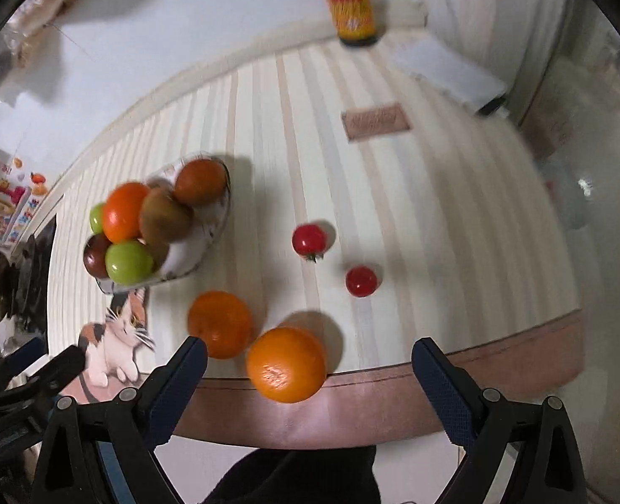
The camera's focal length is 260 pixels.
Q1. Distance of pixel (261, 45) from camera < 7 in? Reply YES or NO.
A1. NO

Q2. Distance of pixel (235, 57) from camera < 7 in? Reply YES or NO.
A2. NO

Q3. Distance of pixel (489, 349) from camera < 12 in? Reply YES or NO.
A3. YES

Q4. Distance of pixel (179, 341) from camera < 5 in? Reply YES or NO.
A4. NO

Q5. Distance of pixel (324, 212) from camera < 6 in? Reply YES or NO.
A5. NO

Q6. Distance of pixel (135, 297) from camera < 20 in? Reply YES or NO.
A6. YES

